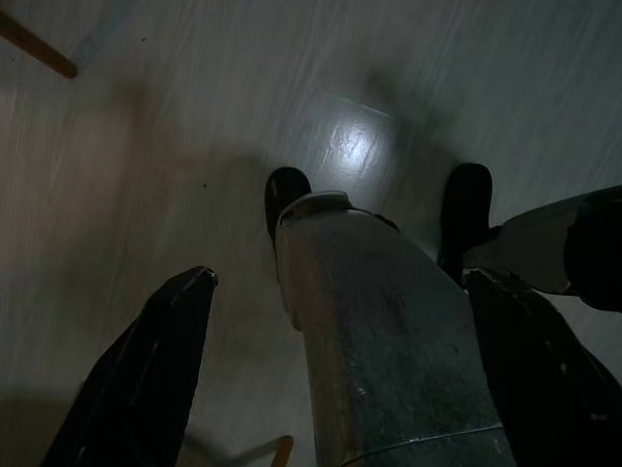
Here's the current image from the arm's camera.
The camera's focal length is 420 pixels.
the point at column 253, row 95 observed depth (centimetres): 58
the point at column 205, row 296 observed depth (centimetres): 10
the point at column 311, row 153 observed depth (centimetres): 60
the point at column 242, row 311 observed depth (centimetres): 64
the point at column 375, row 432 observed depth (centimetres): 11
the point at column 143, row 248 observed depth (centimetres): 61
